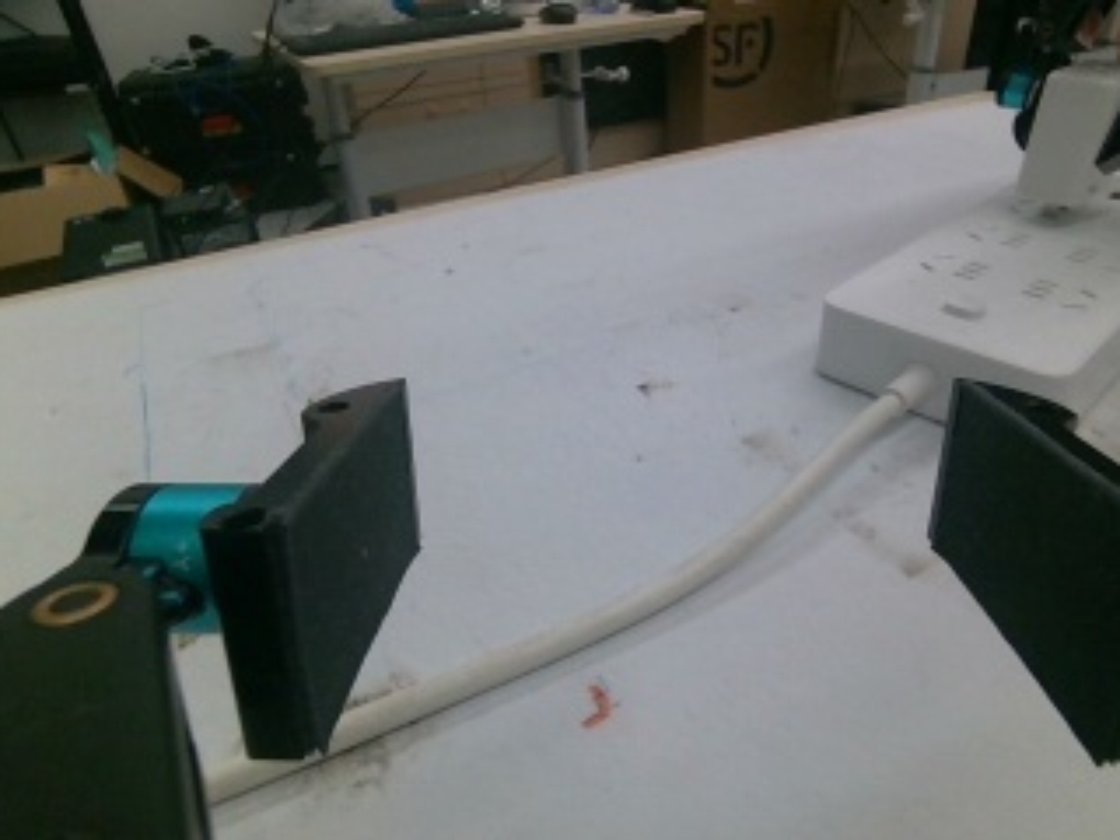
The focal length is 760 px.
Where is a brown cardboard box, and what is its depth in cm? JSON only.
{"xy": [750, 61], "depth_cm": 248.7}
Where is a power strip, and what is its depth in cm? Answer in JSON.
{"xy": [1027, 295], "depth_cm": 26.9}
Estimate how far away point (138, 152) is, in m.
2.35
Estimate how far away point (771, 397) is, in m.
0.28
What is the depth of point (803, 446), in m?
0.25
